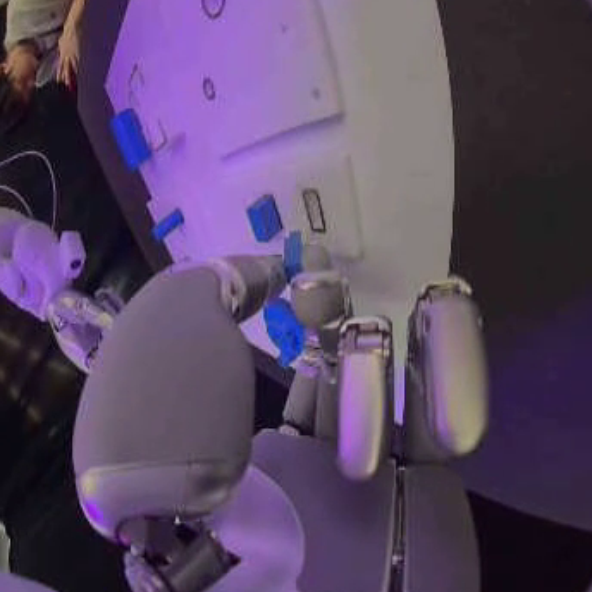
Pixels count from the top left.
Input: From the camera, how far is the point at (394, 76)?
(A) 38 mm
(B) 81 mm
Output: (B)
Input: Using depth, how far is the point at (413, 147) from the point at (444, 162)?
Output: 16 mm.
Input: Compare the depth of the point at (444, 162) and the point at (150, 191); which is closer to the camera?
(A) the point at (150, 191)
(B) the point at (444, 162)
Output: (B)
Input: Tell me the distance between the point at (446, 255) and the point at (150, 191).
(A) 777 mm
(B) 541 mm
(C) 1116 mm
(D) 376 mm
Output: (D)
